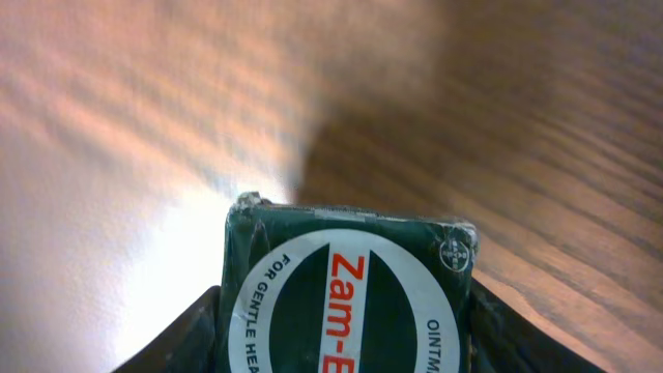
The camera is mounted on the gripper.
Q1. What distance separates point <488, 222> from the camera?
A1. Its depth is about 13.9 centimeters.

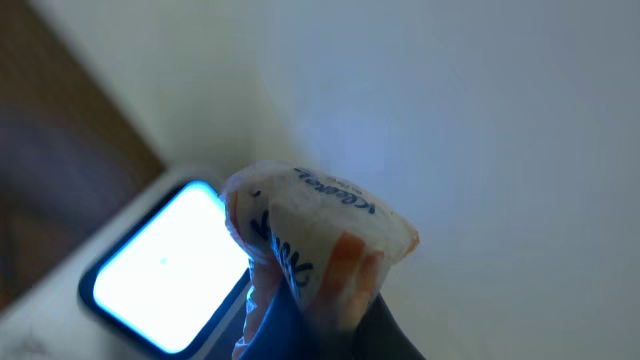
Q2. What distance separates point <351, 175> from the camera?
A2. Its depth is about 22.8 centimeters.

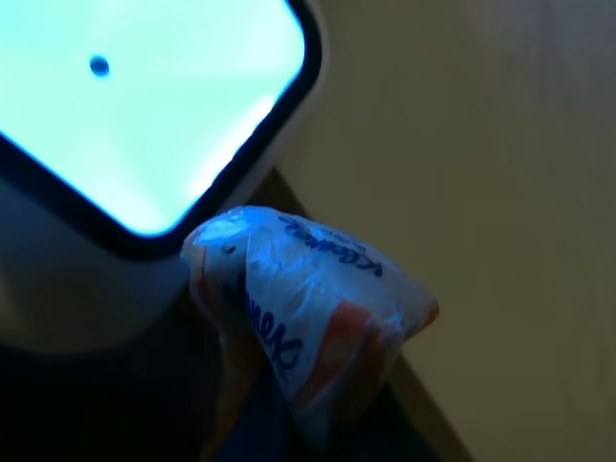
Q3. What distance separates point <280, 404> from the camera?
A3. Its depth is about 6.8 centimeters.

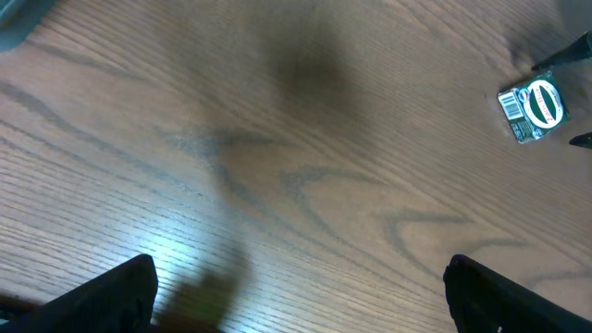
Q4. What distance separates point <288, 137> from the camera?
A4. Its depth is about 28.9 centimeters.

